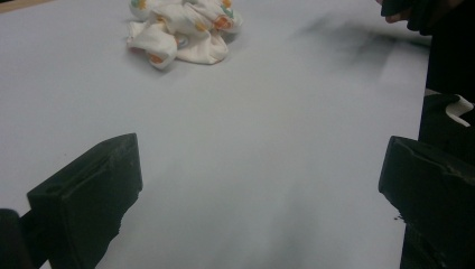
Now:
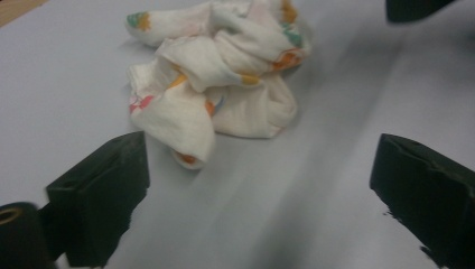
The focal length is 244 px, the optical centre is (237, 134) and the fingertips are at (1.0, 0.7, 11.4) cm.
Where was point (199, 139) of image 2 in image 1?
[167, 47]
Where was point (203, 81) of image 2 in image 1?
[174, 22]
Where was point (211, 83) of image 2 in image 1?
[178, 25]
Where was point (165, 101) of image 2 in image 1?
[151, 29]
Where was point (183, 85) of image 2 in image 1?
[162, 25]
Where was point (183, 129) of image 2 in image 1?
[159, 41]
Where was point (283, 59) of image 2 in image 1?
[220, 20]
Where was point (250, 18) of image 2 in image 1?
out of view
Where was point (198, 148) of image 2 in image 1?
[166, 50]
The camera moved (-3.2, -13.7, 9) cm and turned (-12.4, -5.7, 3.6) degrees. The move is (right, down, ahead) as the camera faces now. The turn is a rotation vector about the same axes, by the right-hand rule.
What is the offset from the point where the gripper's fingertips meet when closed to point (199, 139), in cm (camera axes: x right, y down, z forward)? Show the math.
Match in image 1: (167, 47)
Lens distortion: small
Corrected for the turn = (167, 47) rotated by (12.4, 5.7, -3.6) degrees = (179, -11)
Parallax in y = -11 - 139 = -150 px
Pixels from centre = -11 - 134 = -145 px
Depth = (focal length * move down - pixels from centre * move ahead) / parallax = (244 * (-13.7) - (-145) * 9) / (-150) = (-3342.8 - (-1305)) / (-150) = -2037.8 / (-150) = 13.6 cm
Right of the camera = (x - centre x) * depth / focal length = (199 - 237) * 13.6 / 244 = -2.1 cm
Down from the camera = (y - centre y) * depth / focal length = (139 - 134) * 13.6 / 244 = 0.3 cm
Offset = (right, down, depth) - fingertips = (-2.1, 0.3, 13.6) - (1.0, 0.7, 11.4) = (-3.1, -0.4, 2.2) cm
Between the fingers? no
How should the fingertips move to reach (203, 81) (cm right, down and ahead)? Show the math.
Match in image 1: (174, 22)
Lens distortion: small
Corrected for the turn = (174, 22) rotated by (12.4, 5.7, -3.6) degrees = (183, -42)
Parallax in y = -42 - 81 = -123 px
Pixels from centre = -42 - 134 = -176 px
Depth = (focal length * move down - pixels from centre * move ahead) / parallax = (244 * (-13.7) - (-176) * 9) / (-123) = (-3342.8 - (-1584)) / (-123) = -1758.8 / (-123) = 14.3 cm
Right of the camera = (x - centre x) * depth / focal length = (203 - 237) * 14.3 / 244 = -2.0 cm
Down from the camera = (y - centre y) * depth / focal length = (81 - 134) * 14.3 / 244 = -3.1 cm
Offset = (right, down, depth) - fingertips = (-2.0, -3.1, 14.3) - (1.0, 0.7, 11.4) = (-3.0, -3.8, 2.9) cm
Between the fingers? no
